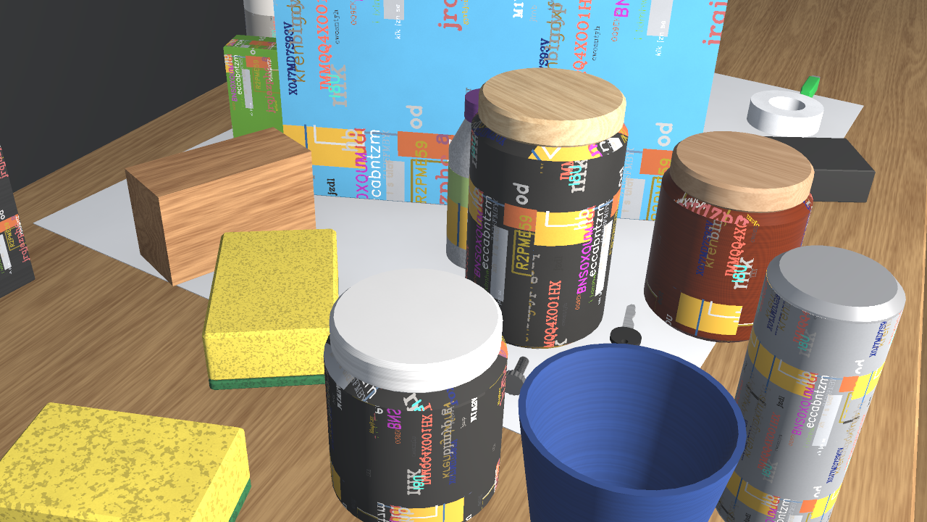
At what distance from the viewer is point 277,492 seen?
0.434m

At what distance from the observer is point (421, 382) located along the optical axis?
366 millimetres

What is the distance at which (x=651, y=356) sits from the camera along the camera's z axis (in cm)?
39.1

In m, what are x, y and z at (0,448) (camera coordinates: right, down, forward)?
(-0.230, 0.093, 0.453)

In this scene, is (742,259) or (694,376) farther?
(742,259)

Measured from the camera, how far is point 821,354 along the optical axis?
354 millimetres

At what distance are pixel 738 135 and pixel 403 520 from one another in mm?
306

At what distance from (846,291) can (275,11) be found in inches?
16.50

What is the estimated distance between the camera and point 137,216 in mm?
586

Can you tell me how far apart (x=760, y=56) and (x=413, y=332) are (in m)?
0.739

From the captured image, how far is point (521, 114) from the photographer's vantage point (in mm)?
462

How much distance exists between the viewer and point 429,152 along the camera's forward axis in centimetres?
65.7

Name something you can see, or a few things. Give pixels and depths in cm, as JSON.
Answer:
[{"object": "plug", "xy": [810, 86], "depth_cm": 87.6}, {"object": "can", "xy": [809, 381], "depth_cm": 36.2}]

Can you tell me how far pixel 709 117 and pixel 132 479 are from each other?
0.623 metres

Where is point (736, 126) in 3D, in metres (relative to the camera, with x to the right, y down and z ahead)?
(0.247, -0.121, 0.822)

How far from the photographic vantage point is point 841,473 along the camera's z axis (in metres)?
0.394

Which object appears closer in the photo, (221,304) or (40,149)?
(221,304)

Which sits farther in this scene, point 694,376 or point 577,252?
point 577,252
